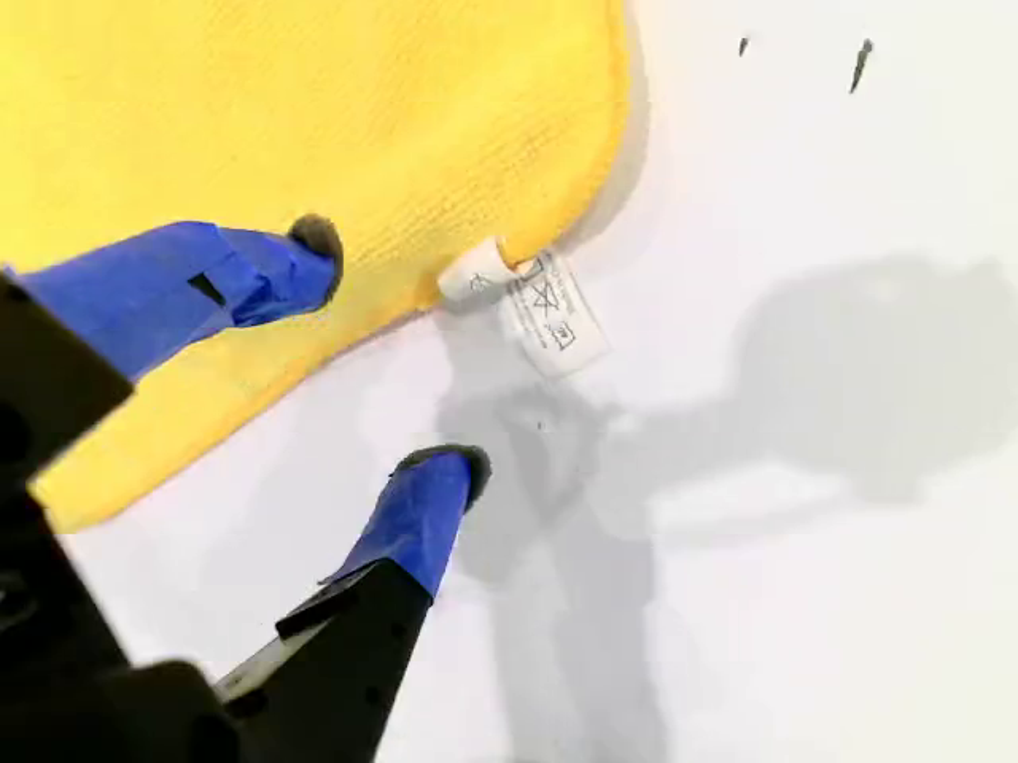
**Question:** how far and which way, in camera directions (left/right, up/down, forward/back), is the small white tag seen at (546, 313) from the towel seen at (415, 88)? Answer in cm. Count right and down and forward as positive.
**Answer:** [3.9, 6.6, 0.8]

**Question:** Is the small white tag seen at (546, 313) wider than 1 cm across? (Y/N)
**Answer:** Y

